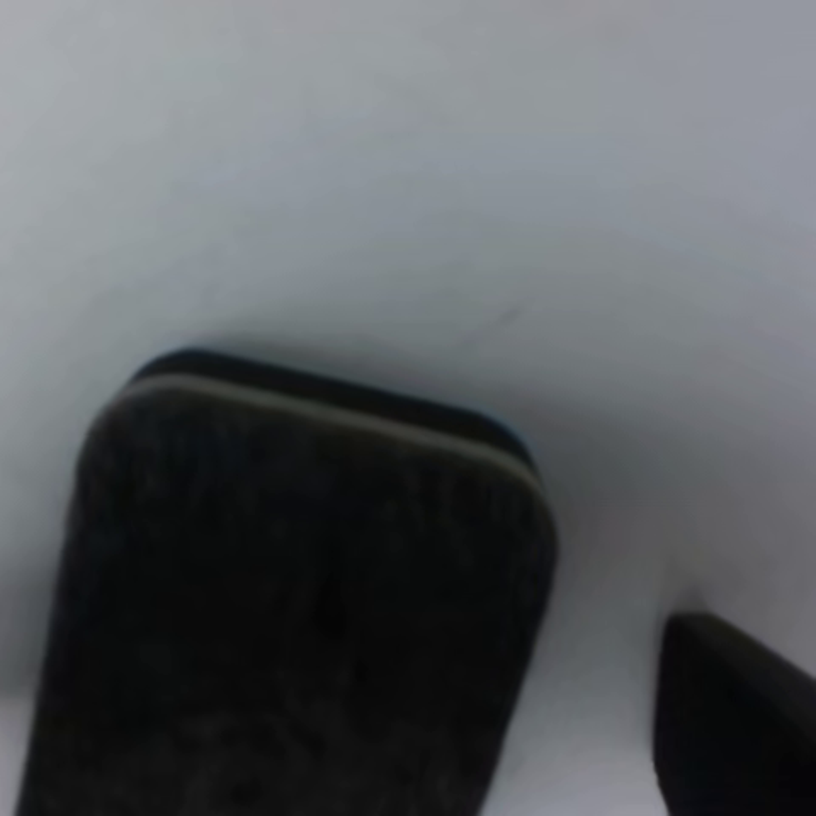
Q1. In 3D, how far are the fingertips from the black eraser block seen at <298, 594> (centimeters)? Leave out the unit.
A1. 1.3

